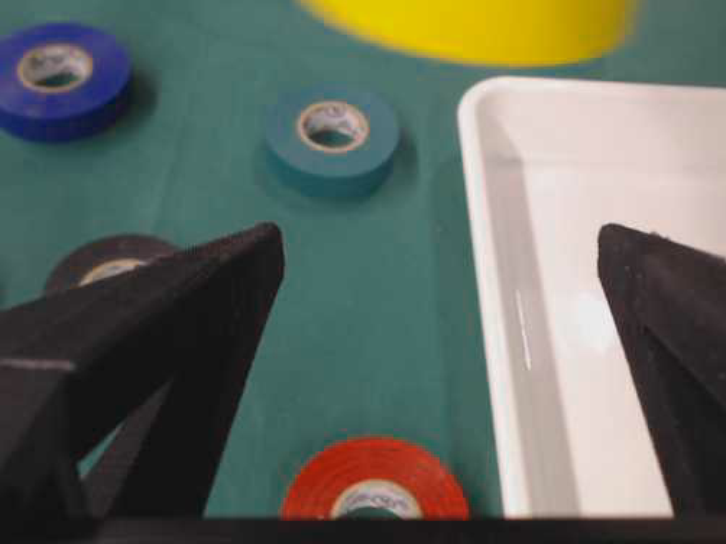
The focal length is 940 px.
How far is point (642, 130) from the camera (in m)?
0.512
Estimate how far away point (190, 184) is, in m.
0.465
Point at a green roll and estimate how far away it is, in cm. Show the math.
Pixel: (333, 135)
Endpoints: (266, 141), (396, 141)
Size in pixels = 396 - 266 = 130 px
Physical size ≈ 6.5 cm
Distance = focal length · physical size / size in pixels = 940 · 6.5 / 130 = 47.0 cm
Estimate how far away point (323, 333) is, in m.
0.424
